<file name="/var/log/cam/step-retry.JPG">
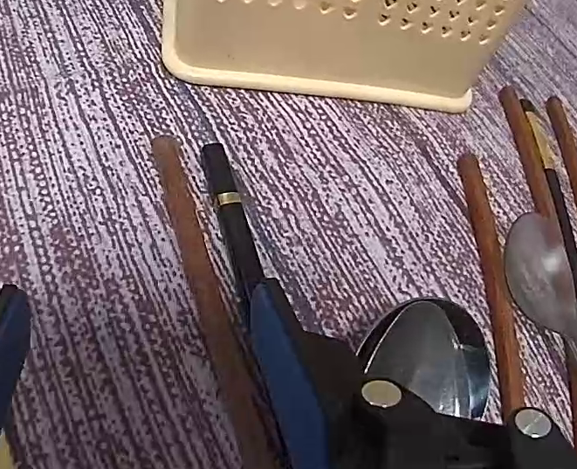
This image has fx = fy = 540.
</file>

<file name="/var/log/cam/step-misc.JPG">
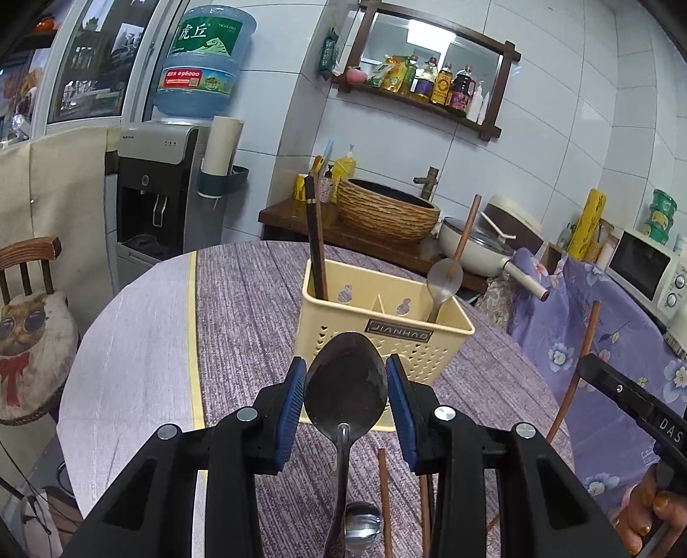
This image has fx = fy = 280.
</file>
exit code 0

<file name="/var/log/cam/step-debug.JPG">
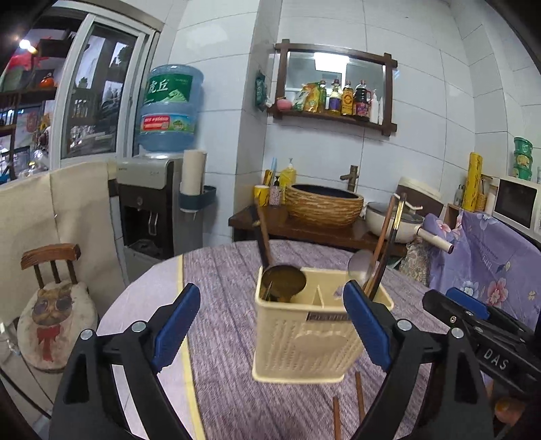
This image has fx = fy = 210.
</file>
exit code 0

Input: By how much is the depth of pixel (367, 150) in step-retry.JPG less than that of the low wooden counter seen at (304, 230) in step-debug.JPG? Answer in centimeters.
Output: 64.0
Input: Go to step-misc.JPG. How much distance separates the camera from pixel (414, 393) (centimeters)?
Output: 8.6
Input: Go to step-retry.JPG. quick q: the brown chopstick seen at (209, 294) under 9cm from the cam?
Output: Nope
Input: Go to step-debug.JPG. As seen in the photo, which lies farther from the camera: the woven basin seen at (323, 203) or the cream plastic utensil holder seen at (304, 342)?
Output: woven basin
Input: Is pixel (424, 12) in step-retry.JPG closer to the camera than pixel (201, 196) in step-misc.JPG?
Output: Yep
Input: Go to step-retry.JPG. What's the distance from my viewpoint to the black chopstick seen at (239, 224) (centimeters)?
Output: 15.6
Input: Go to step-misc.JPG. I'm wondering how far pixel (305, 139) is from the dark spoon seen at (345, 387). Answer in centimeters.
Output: 112.0
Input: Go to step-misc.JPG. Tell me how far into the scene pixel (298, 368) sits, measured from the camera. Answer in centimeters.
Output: 10.7
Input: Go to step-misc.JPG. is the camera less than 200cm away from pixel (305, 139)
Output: Yep
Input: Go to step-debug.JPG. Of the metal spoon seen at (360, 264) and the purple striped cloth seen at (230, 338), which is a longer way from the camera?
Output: purple striped cloth
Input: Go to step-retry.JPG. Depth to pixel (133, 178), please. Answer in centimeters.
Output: 15.7
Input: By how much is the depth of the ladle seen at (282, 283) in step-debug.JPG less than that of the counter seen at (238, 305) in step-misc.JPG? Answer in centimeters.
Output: 18.2
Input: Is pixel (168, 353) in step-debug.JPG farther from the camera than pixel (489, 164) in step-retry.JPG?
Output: Nope
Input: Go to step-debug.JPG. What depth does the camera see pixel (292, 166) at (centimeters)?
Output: 116.2
